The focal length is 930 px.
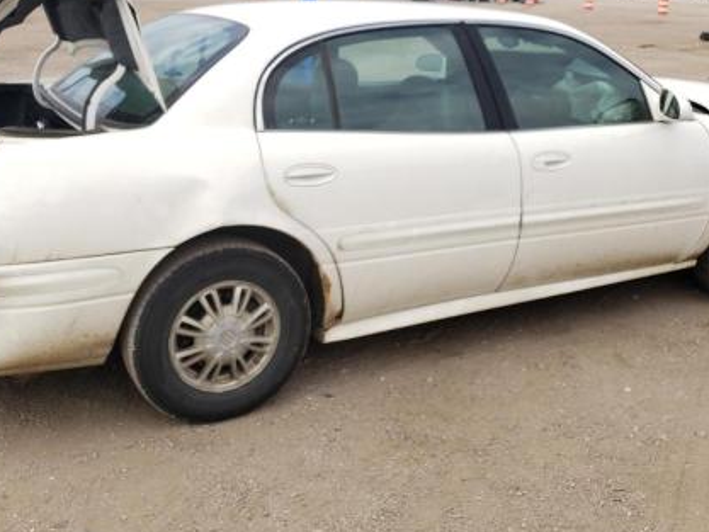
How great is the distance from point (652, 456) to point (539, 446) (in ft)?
1.34

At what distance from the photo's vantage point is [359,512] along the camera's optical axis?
10.2 feet

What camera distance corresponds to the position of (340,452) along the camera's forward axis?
3.45 meters

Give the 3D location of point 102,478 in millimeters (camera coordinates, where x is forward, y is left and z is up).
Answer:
(3256, 866, -730)

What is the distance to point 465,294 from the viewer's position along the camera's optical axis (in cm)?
404

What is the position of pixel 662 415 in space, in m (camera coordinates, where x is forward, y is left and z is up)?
(3.75, -1.23, -0.60)

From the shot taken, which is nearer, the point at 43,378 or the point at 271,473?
the point at 271,473

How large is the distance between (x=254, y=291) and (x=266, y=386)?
40 cm

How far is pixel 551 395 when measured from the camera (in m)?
3.91

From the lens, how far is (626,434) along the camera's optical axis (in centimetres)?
361

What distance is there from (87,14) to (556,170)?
2.03 m

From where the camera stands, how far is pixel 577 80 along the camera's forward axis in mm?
4221

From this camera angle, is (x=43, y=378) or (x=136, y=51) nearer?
(x=136, y=51)

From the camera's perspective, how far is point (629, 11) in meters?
40.3

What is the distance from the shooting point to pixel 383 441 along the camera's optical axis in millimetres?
3533

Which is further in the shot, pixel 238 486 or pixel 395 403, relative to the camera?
pixel 395 403

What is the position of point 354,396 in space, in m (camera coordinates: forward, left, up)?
(3.86, 0.00, -0.54)

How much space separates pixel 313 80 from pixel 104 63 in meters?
0.91

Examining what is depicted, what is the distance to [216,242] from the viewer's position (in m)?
3.38

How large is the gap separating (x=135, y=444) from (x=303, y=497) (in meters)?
0.70

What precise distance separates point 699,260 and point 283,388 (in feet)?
7.64
